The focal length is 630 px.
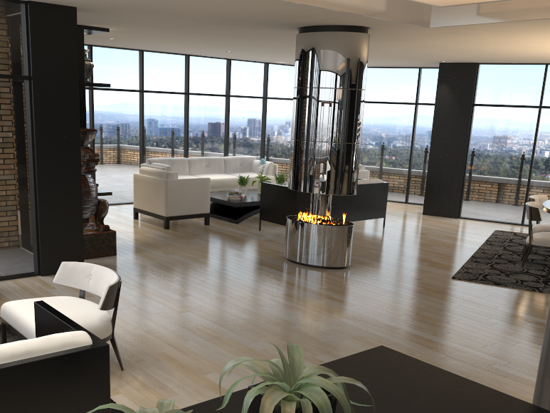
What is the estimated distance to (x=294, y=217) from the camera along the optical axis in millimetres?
7858

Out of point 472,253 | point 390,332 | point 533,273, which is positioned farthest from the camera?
point 472,253

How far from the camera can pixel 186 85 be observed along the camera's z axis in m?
12.2

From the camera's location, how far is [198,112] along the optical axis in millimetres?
12512

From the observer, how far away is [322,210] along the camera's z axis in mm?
7615

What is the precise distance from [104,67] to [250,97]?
324 cm

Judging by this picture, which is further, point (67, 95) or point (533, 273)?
point (533, 273)

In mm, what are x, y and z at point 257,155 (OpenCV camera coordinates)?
(-371, -1079, 13680)

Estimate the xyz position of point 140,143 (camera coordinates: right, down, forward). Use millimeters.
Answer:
(-2494, -1158, 11753)

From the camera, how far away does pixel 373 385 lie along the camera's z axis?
5.95 ft

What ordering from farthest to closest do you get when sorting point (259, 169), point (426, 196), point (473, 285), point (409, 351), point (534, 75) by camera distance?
point (259, 169)
point (426, 196)
point (534, 75)
point (473, 285)
point (409, 351)

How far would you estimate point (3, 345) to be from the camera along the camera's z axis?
2.64 metres

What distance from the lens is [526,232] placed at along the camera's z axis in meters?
10.7

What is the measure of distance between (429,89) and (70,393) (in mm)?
11482

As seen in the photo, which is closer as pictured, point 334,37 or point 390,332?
point 390,332

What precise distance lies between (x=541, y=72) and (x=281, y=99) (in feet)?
16.9

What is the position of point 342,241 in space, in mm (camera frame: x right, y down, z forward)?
(799, 412, 7469)

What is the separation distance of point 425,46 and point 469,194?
12.1 feet

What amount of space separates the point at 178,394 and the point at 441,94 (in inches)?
357

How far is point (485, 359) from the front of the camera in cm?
491

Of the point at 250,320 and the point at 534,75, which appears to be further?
the point at 534,75

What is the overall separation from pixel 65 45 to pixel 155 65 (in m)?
5.37

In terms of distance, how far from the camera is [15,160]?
6.36m
